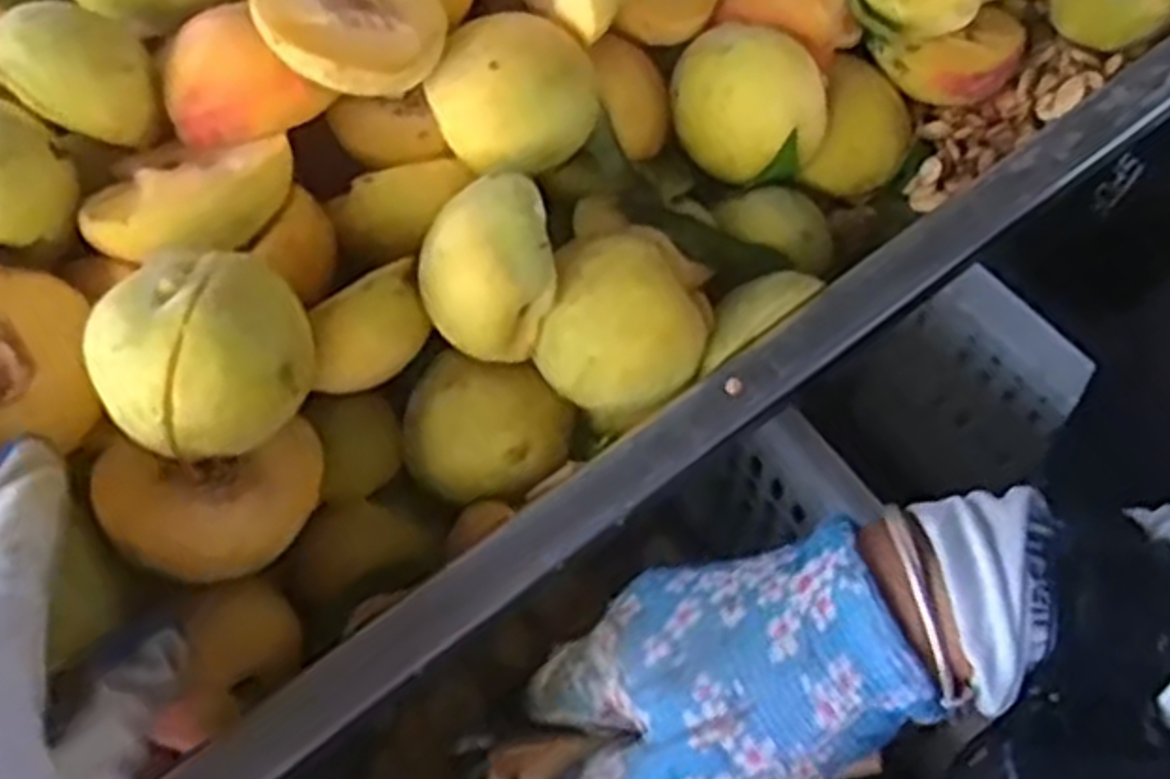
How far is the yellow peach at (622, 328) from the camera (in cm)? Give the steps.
Endpoints: (622, 230), (622, 426)
Physical span ≈ 6.7 cm
Span in pixels = 426 - 230 = 196 px
Focal length ≈ 1190 px
Distance from the camera = focal length · physical span / span in pixels = 1190 · 6.7 / 196 = 40.7 cm
